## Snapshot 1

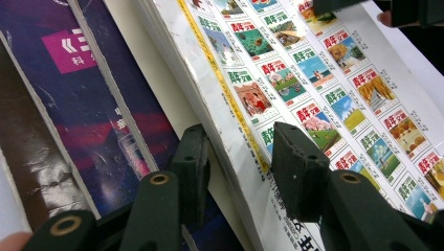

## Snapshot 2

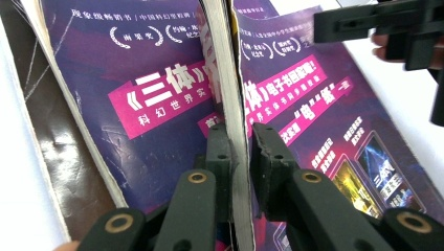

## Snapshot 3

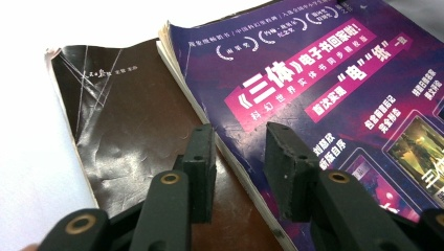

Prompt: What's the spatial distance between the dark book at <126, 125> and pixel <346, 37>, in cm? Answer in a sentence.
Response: In the real scene, the dark book at <126, 125> and pixel <346, 37> are separated by 16.8 cm, point to point.

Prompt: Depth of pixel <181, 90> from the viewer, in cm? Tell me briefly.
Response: The camera sees pixel <181, 90> at a depth of 14.0 cm.

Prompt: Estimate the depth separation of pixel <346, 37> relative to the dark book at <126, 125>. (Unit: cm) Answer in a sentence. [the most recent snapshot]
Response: The front-to-back separation from the dark book at <126, 125> back to pixel <346, 37> is 4.5 cm.

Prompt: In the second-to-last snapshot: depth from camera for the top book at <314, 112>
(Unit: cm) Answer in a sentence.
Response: The range from the camera to the top book at <314, 112> is 17.2 cm.

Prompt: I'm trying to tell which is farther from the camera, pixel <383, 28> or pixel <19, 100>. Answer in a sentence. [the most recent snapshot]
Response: Of pixel <383, 28> and pixel <19, 100>, the one with the larger depth is pixel <383, 28>.

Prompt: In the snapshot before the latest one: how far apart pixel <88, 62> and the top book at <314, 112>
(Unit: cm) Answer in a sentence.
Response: Taking depth into account, pixel <88, 62> and the top book at <314, 112> are 15.0 cm apart.

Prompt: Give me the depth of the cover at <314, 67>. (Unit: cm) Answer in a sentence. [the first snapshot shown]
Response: From the lens, the cover at <314, 67> is about 18.4 cm away.

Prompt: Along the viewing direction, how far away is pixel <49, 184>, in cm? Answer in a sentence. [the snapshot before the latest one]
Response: Relative to the camera, pixel <49, 184> sits at a depth of 9.1 cm.

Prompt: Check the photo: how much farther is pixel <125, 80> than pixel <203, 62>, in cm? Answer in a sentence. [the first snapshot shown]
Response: Pixel <125, 80> is farther from the camera than pixel <203, 62> by 2.3 cm.

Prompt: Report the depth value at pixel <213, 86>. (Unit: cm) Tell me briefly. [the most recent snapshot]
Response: The camera is separated from pixel <213, 86> by 13.6 cm.

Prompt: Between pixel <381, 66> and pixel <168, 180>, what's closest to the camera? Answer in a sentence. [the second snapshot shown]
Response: Pixel <381, 66> and pixel <168, 180> differ in depth, and the closer of them is pixel <168, 180>.

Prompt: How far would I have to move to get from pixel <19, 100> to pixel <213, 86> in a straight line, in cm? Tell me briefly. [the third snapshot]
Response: The distance from pixel <19, 100> to pixel <213, 86> is 11.9 cm.

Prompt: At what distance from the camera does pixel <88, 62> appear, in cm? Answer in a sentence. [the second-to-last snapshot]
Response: From where the picture was taken, pixel <88, 62> is about 10.3 cm away.

